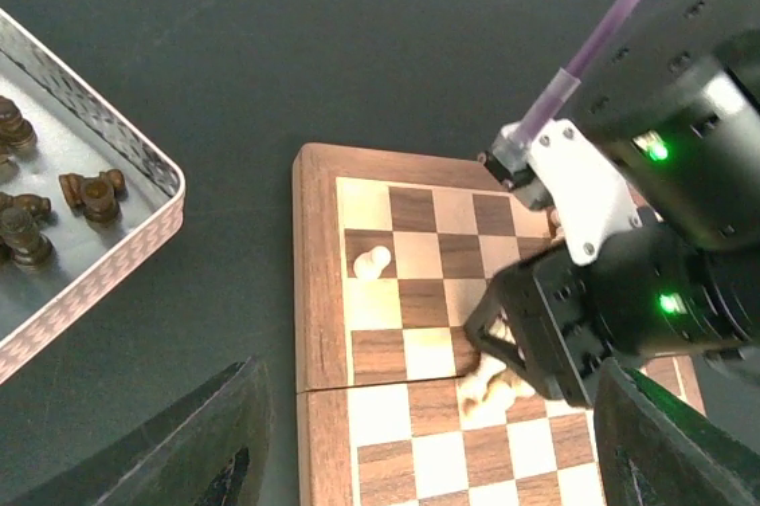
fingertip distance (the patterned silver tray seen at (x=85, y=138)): 27.5 cm
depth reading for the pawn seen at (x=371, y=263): 29.0 cm
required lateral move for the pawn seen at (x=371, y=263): Left
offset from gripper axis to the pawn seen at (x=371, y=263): 3.7 cm left; 8.1 cm down
